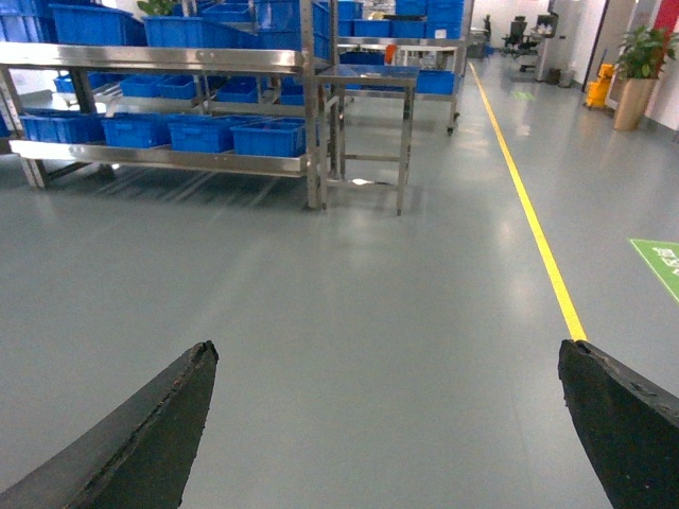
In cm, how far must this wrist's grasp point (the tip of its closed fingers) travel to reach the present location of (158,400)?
4.9

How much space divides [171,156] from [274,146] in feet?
2.097

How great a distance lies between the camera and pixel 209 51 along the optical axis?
7.037 ft

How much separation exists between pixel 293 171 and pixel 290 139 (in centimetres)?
17.5

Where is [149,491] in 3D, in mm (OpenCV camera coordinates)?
(-34, 39, 73)

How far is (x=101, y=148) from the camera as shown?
2562 mm

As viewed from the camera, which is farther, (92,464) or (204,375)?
(204,375)

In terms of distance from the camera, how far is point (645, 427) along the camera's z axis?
0.075 meters

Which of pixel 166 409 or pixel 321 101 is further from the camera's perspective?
pixel 321 101

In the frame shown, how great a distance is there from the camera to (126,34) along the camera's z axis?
2.250 meters

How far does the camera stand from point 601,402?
8.5 cm

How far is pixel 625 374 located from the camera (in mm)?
90

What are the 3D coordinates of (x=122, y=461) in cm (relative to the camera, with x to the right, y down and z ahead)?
(-3.4, 3.0, 6.5)

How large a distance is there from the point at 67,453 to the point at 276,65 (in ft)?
7.640

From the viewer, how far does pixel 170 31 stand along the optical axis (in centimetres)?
220.3

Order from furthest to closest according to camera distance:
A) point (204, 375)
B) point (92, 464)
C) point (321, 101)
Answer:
1. point (321, 101)
2. point (204, 375)
3. point (92, 464)

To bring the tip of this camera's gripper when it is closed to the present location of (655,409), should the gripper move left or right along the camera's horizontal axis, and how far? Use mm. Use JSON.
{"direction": "right", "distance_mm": 46}

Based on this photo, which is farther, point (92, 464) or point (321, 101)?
point (321, 101)

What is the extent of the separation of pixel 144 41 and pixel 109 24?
0.683 feet

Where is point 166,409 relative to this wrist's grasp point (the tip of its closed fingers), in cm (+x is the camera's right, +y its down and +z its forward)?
(-4.1, 0.3, -2.6)

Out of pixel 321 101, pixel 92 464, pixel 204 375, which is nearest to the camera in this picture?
pixel 92 464

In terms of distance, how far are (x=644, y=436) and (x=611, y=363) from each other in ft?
0.069

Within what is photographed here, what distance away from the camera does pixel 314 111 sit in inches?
92.66

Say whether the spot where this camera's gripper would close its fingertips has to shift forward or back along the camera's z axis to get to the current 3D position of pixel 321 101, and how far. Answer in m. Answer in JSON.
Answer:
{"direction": "forward", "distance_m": 2.263}

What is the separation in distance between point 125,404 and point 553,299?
2019 millimetres

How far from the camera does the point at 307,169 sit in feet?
8.251

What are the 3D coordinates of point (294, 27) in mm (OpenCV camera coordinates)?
(-305, -1393, 2477)
